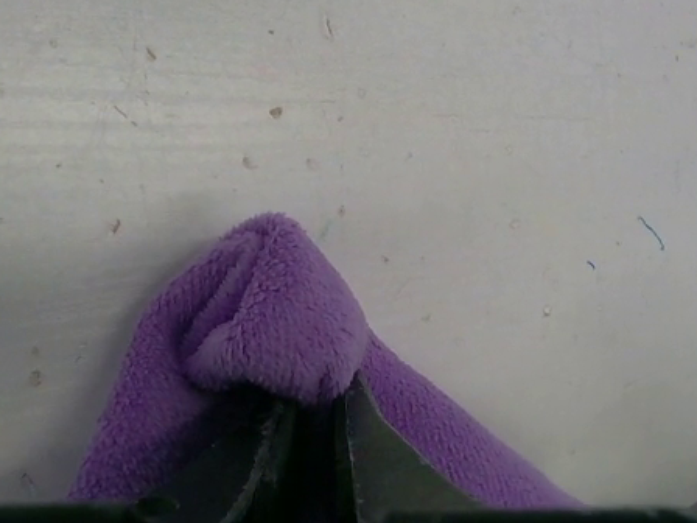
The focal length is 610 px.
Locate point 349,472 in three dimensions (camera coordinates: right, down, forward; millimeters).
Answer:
(0, 30, 86)

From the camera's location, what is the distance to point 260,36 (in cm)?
15.4

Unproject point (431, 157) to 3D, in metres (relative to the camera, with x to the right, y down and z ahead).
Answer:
(0.026, -0.032, 0.186)

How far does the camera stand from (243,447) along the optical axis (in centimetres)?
9.5

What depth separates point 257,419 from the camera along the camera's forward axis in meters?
0.108

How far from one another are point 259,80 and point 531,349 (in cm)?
13.1

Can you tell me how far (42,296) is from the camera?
127 mm

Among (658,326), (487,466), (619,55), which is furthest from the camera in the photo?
(658,326)

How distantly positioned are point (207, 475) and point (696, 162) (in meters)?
0.273

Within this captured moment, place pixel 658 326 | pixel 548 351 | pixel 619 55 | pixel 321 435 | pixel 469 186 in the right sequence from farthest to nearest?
1. pixel 658 326
2. pixel 619 55
3. pixel 548 351
4. pixel 469 186
5. pixel 321 435

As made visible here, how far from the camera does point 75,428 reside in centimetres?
13.1

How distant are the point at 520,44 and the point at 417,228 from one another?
78 millimetres

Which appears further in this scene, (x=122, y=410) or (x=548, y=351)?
(x=548, y=351)

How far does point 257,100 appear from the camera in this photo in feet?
0.505

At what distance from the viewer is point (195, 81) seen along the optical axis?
0.145 m

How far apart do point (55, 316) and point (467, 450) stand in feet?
0.328

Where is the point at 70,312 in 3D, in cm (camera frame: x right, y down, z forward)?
(-6.0, 1.1, 13.1)

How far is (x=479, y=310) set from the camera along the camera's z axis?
19.9 centimetres

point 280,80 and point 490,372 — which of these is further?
point 490,372

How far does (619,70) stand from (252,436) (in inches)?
8.46

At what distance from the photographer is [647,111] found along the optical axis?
0.252 m

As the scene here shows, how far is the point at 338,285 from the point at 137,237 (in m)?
0.048
